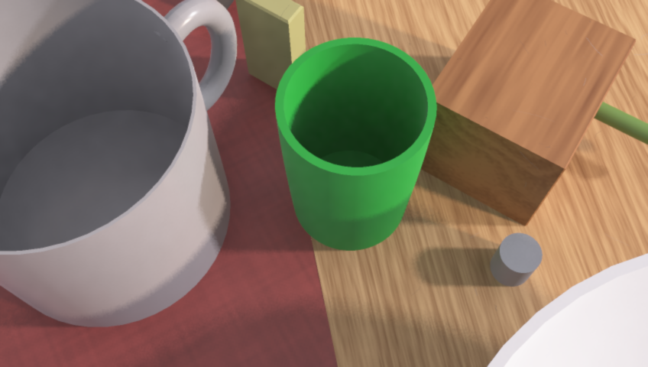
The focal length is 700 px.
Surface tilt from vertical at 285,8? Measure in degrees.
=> 90°
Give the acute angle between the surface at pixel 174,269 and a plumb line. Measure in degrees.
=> 0°
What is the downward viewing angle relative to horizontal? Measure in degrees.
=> 65°
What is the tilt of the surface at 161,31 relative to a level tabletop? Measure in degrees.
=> 88°
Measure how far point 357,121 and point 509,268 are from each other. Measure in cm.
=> 7.9 cm
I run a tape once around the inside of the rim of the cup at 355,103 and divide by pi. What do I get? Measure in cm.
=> 4.5 cm
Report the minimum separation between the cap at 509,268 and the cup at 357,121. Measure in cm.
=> 3.7 cm
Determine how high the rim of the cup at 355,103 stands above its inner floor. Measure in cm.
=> 7.0 cm
